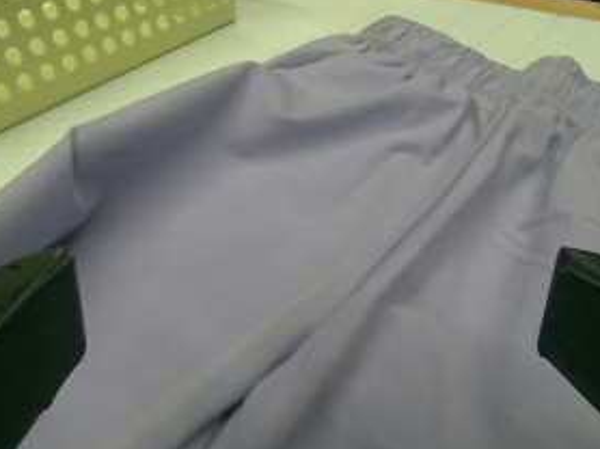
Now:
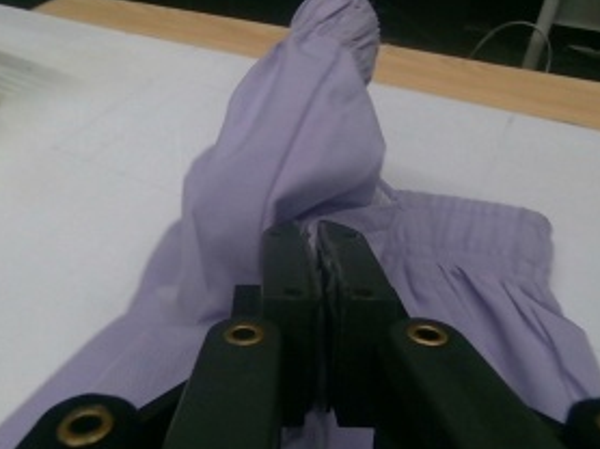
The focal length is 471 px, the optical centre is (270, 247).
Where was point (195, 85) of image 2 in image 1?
[420, 17]
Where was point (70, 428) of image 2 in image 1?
on the gripper
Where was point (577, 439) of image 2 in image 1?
on the gripper
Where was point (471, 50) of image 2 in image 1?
hidden
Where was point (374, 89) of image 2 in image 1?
out of view
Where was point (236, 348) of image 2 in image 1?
on the gripper
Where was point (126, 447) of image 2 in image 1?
on the gripper
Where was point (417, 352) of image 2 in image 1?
on the gripper
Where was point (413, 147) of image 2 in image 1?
out of view
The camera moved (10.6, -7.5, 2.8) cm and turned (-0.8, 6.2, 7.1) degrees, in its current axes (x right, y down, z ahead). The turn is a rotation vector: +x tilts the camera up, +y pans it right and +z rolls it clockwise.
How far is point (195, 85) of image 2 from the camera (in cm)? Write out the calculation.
Same point in image 1: (420, 17)
Lens distortion: small
Without the rotation = (420, 17) rotated by (0.8, -6.2, -7.1) degrees = (337, 1)
Shift in x = 337 - 195 = 142 px
Pixels from centre = 337 - 270 = 67 px
Depth = (focal length · move right - pixels from centre · move ahead) / shift = (471 · 10.6 - 67 · 2.8) / 142 = (4992.6 - 187.6) / 142 = 4805 / 142 = 33.8 cm
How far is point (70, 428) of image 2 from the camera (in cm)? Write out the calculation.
Same point in image 1: it moves with the camera, so can't triangulate
Depth by eye ≈ 5.8 cm
